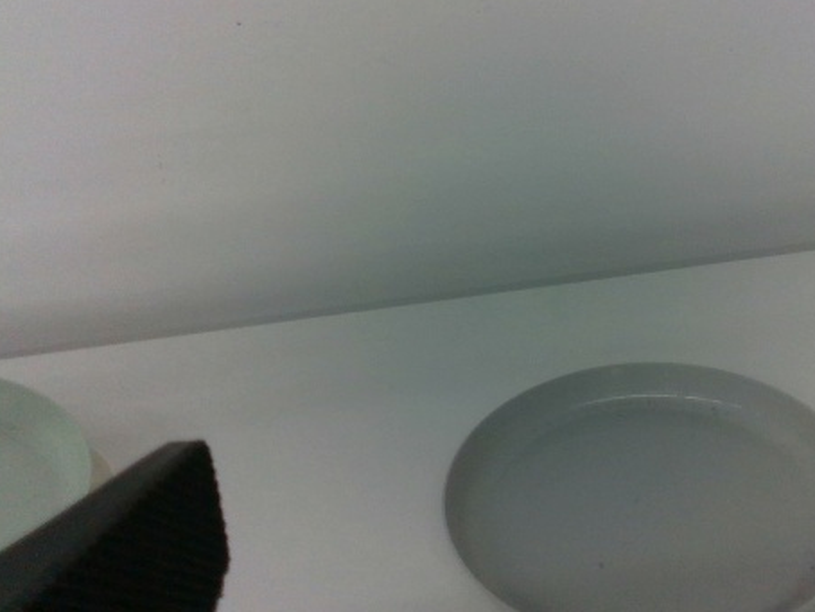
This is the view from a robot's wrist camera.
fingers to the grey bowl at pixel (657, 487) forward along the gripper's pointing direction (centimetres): 24.5
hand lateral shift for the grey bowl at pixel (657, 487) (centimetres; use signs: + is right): 6.7
